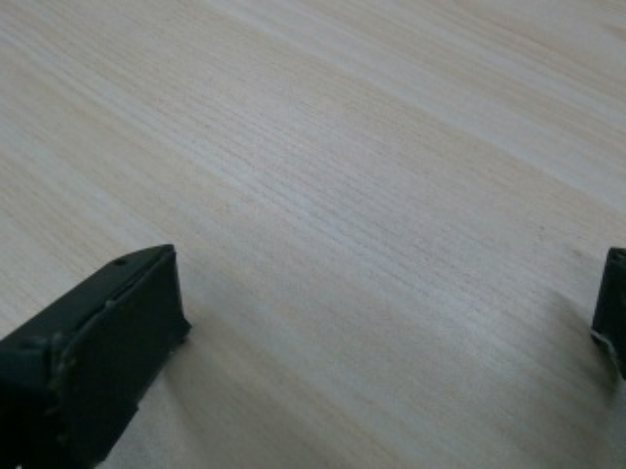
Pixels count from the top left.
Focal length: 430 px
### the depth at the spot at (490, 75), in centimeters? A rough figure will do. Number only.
13

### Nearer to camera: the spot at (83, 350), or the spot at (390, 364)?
spot at (83, 350)

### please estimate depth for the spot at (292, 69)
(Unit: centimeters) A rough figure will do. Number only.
14

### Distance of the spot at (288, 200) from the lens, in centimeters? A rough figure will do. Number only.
12

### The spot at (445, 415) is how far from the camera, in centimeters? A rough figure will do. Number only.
9

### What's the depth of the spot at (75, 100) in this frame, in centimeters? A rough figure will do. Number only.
14

